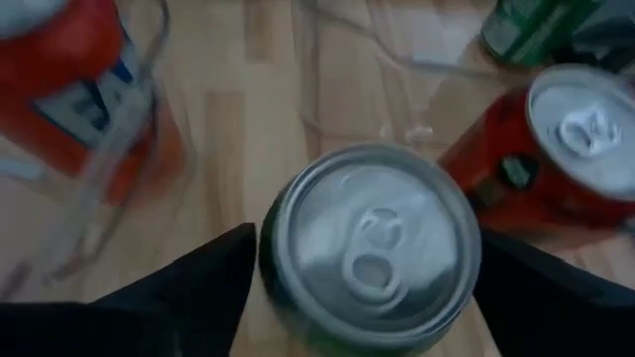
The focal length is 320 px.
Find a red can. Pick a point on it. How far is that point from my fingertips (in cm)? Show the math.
Where the fingertips would meet: at (352, 236), depth ≈ 10.9 cm
Red can: at (539, 163), depth ≈ 10.9 cm
Ahead = object depth − fingertip depth = 10.9 − 10.9 = 0.0 cm
Right of the fingertips ≈ 6.3 cm
Down from the fingertips ≈ -2.5 cm
Distance = √(ahead² + right² + down²) = √(0.0² + 6.3² + (-2.5)²) = 6.8 cm
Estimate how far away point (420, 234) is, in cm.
9.0
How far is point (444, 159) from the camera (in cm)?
16.6
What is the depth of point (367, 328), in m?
0.08
